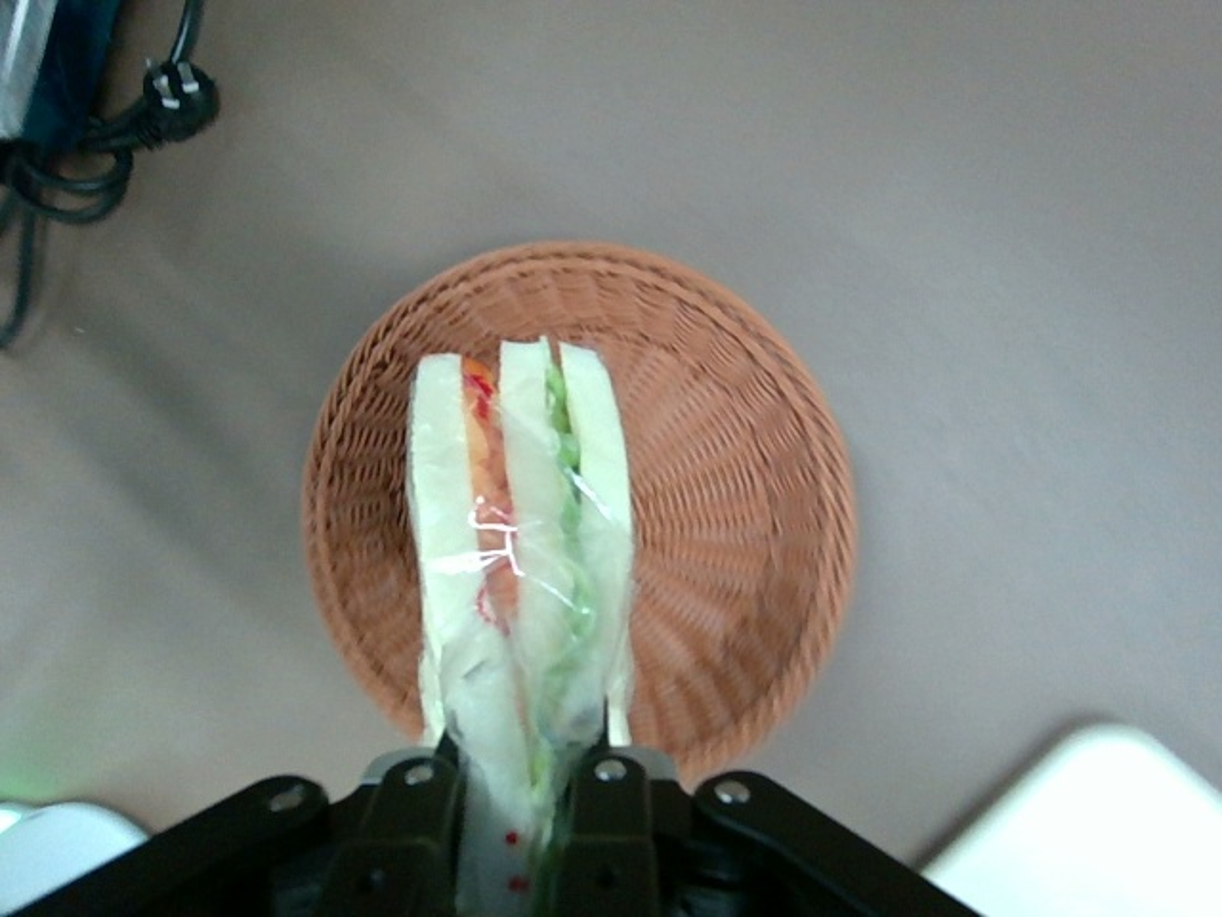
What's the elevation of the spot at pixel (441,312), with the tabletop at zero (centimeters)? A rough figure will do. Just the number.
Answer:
5
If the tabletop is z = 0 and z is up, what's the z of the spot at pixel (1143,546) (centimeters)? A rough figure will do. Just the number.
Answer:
0
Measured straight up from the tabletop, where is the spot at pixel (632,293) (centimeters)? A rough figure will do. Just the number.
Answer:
4
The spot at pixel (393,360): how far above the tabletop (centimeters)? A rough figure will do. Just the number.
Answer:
5
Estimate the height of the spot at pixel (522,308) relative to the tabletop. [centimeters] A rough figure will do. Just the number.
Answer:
3
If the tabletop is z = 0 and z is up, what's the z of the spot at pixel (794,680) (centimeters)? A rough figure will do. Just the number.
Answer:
5
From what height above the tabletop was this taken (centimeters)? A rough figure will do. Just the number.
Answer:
42
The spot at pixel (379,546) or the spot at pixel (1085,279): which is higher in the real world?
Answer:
spot at pixel (379,546)
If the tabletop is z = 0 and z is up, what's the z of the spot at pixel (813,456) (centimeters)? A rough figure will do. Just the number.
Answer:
5
